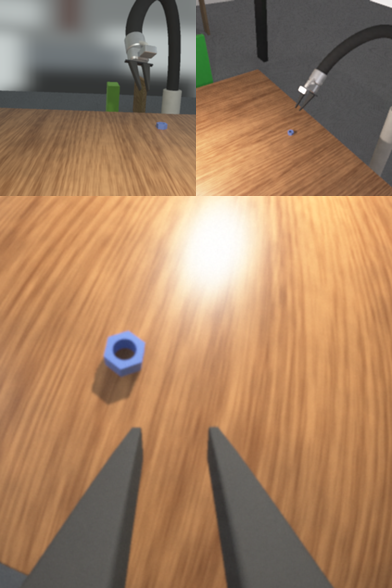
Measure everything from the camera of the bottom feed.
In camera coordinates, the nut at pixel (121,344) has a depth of 7.9 inches.
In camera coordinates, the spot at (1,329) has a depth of 7.5 inches.
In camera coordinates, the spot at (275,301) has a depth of 9.9 inches.
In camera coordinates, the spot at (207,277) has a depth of 9.6 inches.
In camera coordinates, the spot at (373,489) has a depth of 8.1 inches.
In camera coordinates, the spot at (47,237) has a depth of 9.0 inches.
